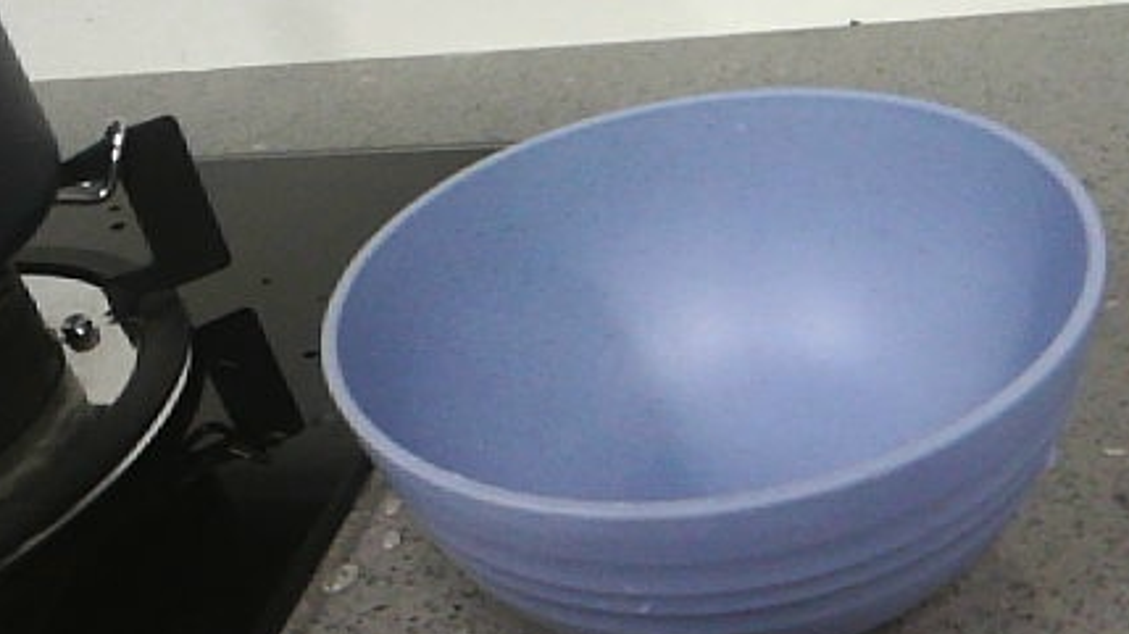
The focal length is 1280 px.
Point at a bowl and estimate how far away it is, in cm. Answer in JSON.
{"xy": [725, 380], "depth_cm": 31.7}
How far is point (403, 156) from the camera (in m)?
0.466
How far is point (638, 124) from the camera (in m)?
0.303
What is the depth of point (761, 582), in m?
0.196
